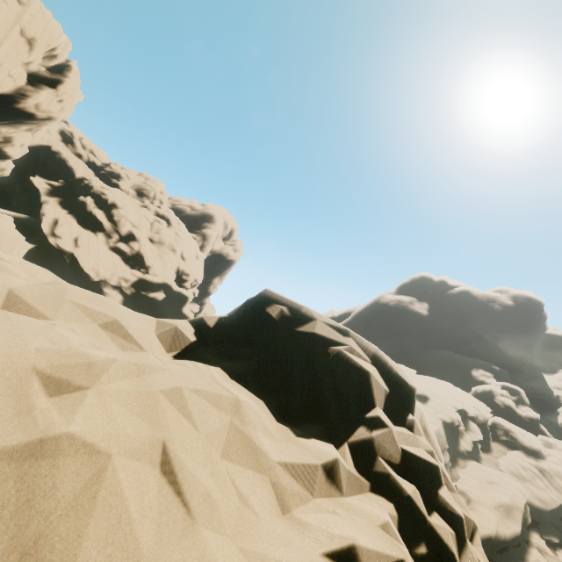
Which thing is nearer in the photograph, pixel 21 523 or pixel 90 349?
pixel 21 523

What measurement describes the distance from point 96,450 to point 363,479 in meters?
3.14

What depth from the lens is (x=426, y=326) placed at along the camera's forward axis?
221 ft

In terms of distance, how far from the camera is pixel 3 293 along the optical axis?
9.38 ft

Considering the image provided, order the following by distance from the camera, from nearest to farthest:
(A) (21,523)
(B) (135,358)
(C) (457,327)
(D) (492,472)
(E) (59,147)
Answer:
(A) (21,523) < (B) (135,358) < (D) (492,472) < (E) (59,147) < (C) (457,327)

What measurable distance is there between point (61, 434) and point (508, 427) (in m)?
49.1

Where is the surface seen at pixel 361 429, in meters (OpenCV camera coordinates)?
(1.16, 2.15, 4.06)

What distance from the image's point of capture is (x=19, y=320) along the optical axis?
241 cm

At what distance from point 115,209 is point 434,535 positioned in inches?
1901

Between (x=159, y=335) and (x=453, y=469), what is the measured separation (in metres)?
33.9

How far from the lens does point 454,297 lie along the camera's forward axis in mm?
75250

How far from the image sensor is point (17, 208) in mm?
38906

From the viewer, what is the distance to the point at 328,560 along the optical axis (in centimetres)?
228

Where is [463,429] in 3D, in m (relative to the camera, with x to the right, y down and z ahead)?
(20.66, 16.88, 31.86)

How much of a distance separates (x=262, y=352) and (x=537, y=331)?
280 feet

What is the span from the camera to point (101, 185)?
4425 centimetres

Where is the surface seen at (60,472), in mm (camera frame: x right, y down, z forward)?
(-1288, 1119, 1639)

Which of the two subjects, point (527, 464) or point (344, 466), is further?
point (527, 464)

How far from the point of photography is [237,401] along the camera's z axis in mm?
3205

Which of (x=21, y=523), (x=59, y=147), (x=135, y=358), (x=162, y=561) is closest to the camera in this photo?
(x=21, y=523)

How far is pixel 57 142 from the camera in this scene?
4709cm

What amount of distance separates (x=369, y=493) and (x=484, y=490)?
32.4 metres

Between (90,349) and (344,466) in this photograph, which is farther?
(344,466)
